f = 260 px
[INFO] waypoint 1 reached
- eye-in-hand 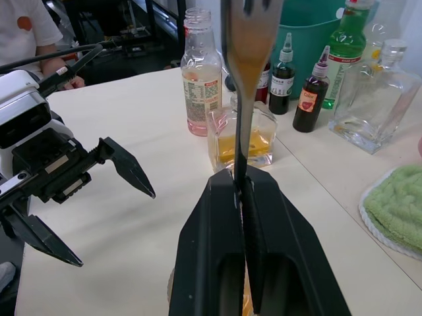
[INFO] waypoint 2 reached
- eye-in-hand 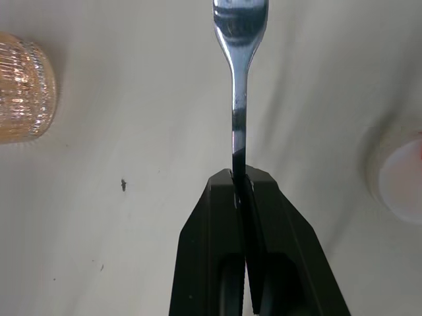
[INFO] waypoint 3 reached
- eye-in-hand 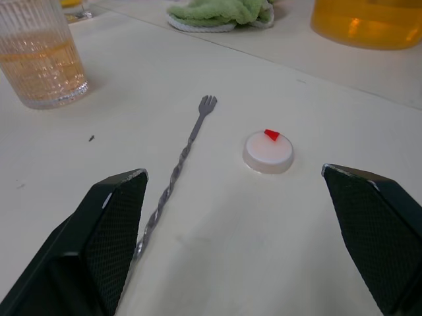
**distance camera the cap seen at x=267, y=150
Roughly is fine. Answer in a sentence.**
The camera sees the cap seen at x=267, y=150 at a depth of 193 millimeters.

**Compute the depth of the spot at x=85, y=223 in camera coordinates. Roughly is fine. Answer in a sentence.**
The camera sees the spot at x=85, y=223 at a depth of 62 millimeters.

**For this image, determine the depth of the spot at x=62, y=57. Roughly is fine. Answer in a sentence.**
From the viewpoint of this photo, the spot at x=62, y=57 is 231 millimeters away.

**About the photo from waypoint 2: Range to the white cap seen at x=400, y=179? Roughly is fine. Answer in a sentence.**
The camera's distance to the white cap seen at x=400, y=179 comes out to 106 millimeters.

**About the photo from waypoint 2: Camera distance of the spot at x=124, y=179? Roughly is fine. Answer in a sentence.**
In camera coordinates, the spot at x=124, y=179 has a depth of 153 millimeters.

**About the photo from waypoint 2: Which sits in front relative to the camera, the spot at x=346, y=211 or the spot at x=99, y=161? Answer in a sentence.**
Checking the spot at x=346, y=211 against the spot at x=99, y=161, the one with less depth is the spot at x=346, y=211.

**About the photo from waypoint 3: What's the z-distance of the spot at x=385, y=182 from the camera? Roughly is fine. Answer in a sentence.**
Relative to the camera, the spot at x=385, y=182 sits at a depth of 73 millimeters.

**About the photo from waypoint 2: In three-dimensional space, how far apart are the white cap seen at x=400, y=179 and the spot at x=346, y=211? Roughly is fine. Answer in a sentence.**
The segment joining the white cap seen at x=400, y=179 and the spot at x=346, y=211 has a length of 26 millimeters.

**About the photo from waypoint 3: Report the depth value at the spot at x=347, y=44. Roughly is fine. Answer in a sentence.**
The distance from the camera to the spot at x=347, y=44 is 357 millimeters.

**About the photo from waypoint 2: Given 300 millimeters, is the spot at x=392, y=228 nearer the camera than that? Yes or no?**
yes

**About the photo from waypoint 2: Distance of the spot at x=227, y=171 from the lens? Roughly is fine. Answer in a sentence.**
Along the camera's viewing axis, the spot at x=227, y=171 is 93 millimeters out.

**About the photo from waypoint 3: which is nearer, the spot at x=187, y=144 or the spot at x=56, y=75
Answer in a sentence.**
Of the spot at x=187, y=144 and the spot at x=56, y=75, the camera is closer to the spot at x=187, y=144.

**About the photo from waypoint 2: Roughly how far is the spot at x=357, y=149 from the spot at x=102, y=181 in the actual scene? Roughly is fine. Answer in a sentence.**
The direct distance between the spot at x=357, y=149 and the spot at x=102, y=181 works out to 140 millimeters.

